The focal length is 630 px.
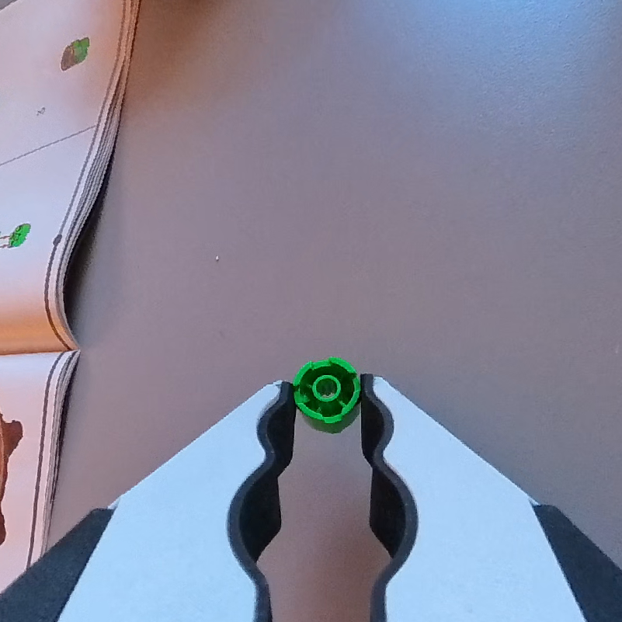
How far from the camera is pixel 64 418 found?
0.805ft

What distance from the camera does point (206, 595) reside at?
7.5cm

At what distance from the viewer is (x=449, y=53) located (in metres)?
0.20

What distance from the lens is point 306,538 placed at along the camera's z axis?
0.545 ft

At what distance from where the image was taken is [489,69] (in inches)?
7.27

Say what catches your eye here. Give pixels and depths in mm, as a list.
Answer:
- open instruction booklet [6, 214]: 296 mm

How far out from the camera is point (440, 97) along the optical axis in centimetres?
19.1

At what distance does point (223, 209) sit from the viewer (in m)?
0.23
